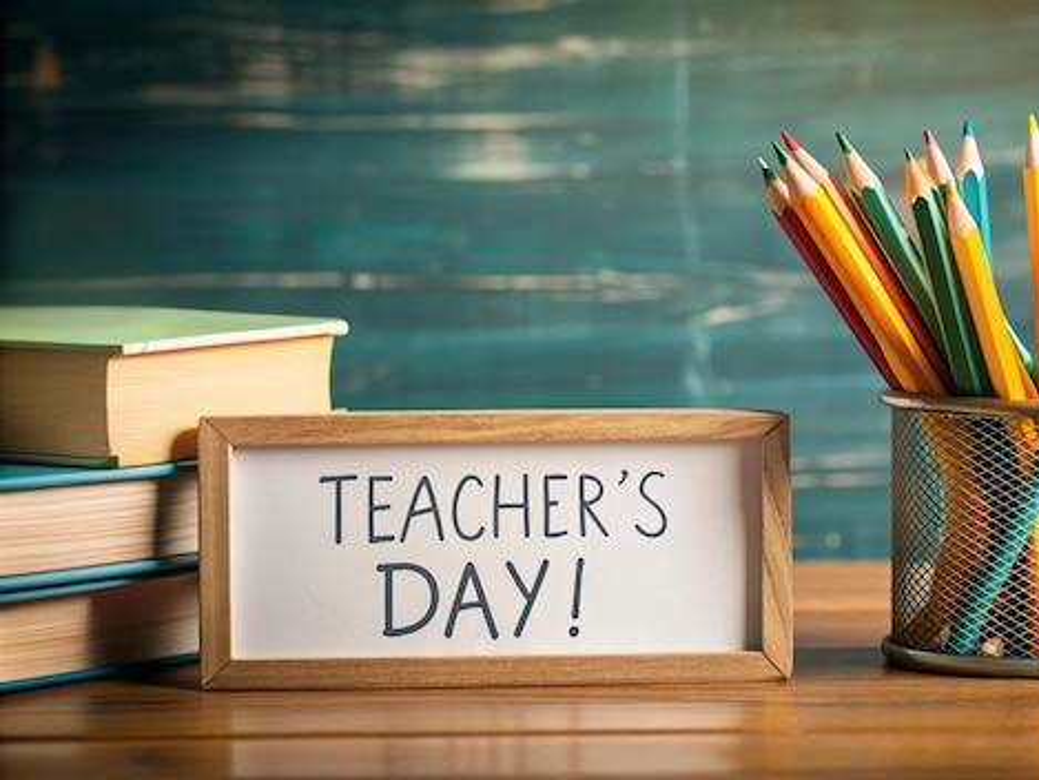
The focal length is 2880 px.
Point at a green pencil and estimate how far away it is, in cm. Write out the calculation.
Position in the image: (947, 286)
Opposite edges: (907, 149), (975, 395)
Span in pixels = √((975 - 907)² + (395 - 149)²) = 255 px
Real span ≈ 7.3 cm
Depth = focal length · real span / span in pixels = 2880 · 7.3 / 255 = 82.4 cm
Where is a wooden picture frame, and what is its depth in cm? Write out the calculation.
Position in the image: (475, 439)
Opposite edges: (200, 550), (789, 532)
Span in pixels = √((789 - 200)² + (550 - 532)²) = 589 px
Real span ≈ 17.1 cm
Depth = focal length · real span / span in pixels = 2880 · 17.1 / 589 = 83.6 cm
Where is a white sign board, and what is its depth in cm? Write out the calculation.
Position in the image: (492, 548)
Opposite edges: (204, 552), (785, 544)
Span in pixels = √((785 - 204)² + (552 - 544)²) = 581 px
Real span ≈ 16.9 cm
Depth = focal length · real span / span in pixels = 2880 · 16.9 / 581 = 83.8 cm
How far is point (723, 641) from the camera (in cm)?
83.9
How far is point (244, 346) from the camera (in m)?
0.872
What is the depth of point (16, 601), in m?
0.818
